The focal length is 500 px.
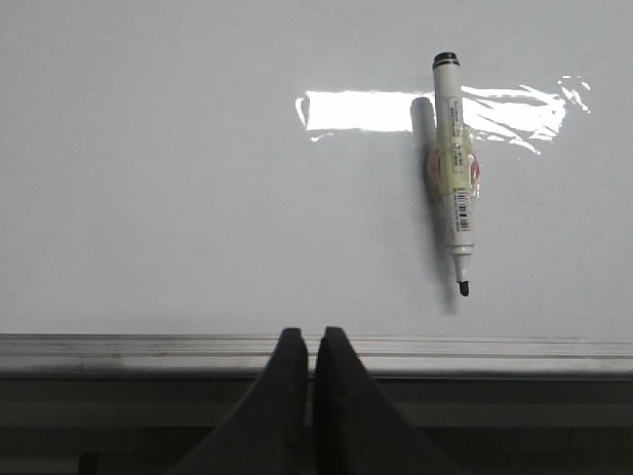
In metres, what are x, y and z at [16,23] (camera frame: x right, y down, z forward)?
(-0.179, -0.128, 0.300)

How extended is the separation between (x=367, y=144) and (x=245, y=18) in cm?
11.1

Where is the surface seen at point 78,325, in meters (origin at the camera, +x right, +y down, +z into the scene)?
(-0.124, 0.046, 0.266)

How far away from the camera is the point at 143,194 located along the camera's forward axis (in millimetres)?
285

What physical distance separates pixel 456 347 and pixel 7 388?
0.234 metres

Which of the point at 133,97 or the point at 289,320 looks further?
the point at 133,97

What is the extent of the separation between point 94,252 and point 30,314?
4.4cm

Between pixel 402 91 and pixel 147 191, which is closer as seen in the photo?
pixel 147 191

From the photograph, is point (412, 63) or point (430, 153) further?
point (412, 63)

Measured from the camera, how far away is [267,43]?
313 mm

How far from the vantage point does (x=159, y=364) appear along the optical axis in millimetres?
260

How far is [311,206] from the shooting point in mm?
292

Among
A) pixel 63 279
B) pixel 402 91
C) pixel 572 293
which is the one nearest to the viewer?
pixel 63 279

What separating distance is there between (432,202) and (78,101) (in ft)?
0.706

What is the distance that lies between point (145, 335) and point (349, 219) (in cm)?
12.7

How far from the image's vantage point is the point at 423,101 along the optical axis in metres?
0.313

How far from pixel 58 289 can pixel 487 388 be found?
0.238 m

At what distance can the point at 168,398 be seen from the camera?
0.893 ft

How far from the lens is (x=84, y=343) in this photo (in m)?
0.261

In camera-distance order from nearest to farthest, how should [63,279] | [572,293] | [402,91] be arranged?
1. [63,279]
2. [572,293]
3. [402,91]

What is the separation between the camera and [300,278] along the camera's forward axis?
0.924 ft

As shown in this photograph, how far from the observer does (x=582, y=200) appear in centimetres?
30.7

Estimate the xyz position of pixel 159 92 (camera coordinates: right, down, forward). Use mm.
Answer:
(-93, -86, 299)
